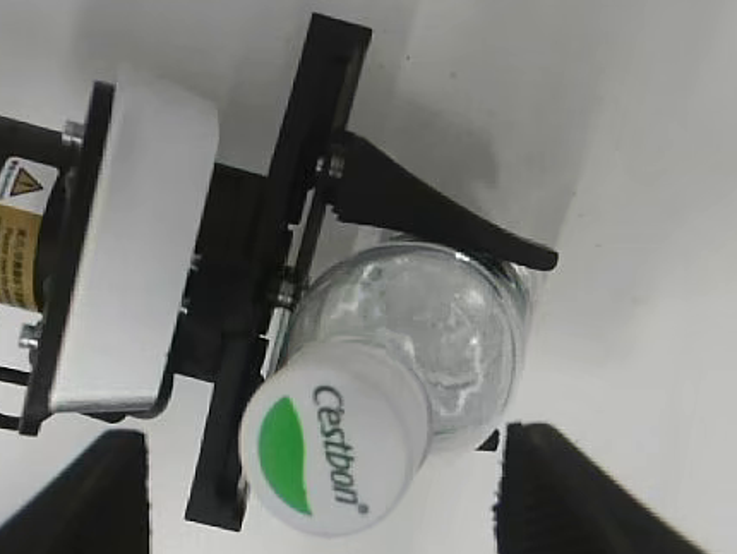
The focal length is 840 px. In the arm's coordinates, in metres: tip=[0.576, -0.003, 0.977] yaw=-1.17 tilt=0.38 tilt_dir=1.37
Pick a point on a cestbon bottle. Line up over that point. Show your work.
Cestbon bottle: at (443, 335)
Going straight down, the gripper lands at: (364, 435)
Offset right in the picture ≈ 0.003 m
Offset up in the picture ≈ 0.002 m
Picture right, in the arm's axes = (cos(yaw), sin(yaw)) = (cos(-1.17), sin(-1.17)) = (0.390, -0.921)
Picture up, in the arm's axes = (-sin(yaw), cos(yaw)) = (0.921, 0.390)
Move = offset right × picture right + offset up × picture up = 0.003 × (0.390, -0.921) + 0.002 × (0.921, 0.390) = (0.003, -0.002) m
Target = tip + move = (0.576, -0.003) + (0.003, -0.002) = (0.579, -0.005) m
Length of the move = √(0.003² + (-0.002)²) = 0.004 m
Lined up before moving (within 0.02 m)? 0.004 < 0.02, so yes
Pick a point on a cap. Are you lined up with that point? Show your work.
Cap: at (328, 439)
Going straight down, the gripper lands at: (364, 435)
Offset right in the picture ≈ -0.006 m
Offset up in the picture ≈ -0.001 m
Picture right, in the arm's axes = (cos(yaw), sin(yaw)) = (cos(-1.17), sin(-1.17)) = (0.390, -0.921)
Picture up, in the arm's axes = (-sin(yaw), cos(yaw)) = (0.921, 0.390)
Move = offset right × picture right + offset up × picture up = -0.006 × (0.390, -0.921) + (-0.001) × (0.921, 0.390) = (-0.003, 0.005) m
Target = tip + move = (0.576, -0.003) + (-0.003, 0.005) = (0.573, 0.002) m
Length of the move = √((-0.003)² + 0.005²) = 0.006 m
Lined up (within 0.02 m)? 0.006 < 0.02, so yes
